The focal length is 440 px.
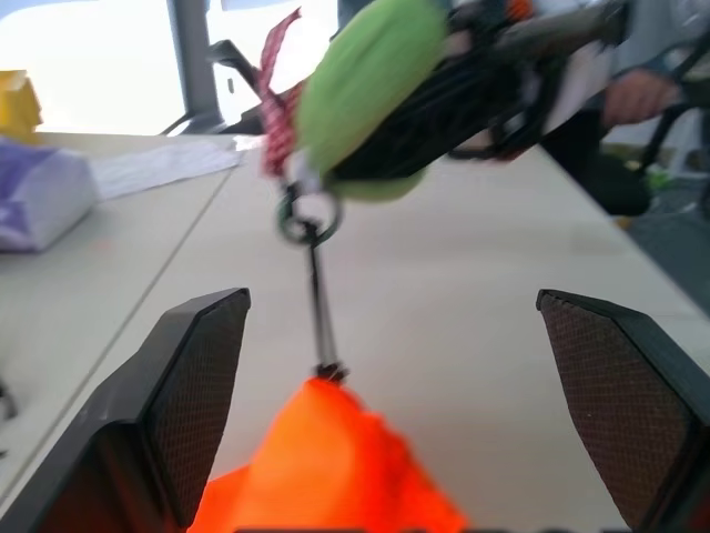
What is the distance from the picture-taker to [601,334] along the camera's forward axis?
7.8cm

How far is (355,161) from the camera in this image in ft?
0.478

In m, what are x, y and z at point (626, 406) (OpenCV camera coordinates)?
(0.045, 0.023, 0.070)

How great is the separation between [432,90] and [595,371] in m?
0.108

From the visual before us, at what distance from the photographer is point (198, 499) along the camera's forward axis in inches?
2.79

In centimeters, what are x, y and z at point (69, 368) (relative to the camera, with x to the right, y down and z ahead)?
(-16.7, 5.9, 25.5)

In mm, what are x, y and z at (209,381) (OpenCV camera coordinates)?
(-25, 20, 77)

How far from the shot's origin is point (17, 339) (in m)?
0.274

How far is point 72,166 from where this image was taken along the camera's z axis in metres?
0.391

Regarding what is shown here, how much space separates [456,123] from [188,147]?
510 millimetres

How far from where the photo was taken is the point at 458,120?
15.6 cm

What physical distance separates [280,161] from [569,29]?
0.103 metres

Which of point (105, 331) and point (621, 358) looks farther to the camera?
point (105, 331)

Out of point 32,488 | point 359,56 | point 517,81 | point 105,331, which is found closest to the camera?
point 32,488

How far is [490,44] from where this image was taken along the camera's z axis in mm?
156

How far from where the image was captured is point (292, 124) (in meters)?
0.137

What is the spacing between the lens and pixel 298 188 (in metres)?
0.143

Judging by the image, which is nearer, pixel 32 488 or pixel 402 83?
pixel 32 488

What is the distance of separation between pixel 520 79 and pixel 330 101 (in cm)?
8.1

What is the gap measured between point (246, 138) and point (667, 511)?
2.056ft

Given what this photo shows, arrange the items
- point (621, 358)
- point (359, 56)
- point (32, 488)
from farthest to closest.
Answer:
1. point (359, 56)
2. point (621, 358)
3. point (32, 488)
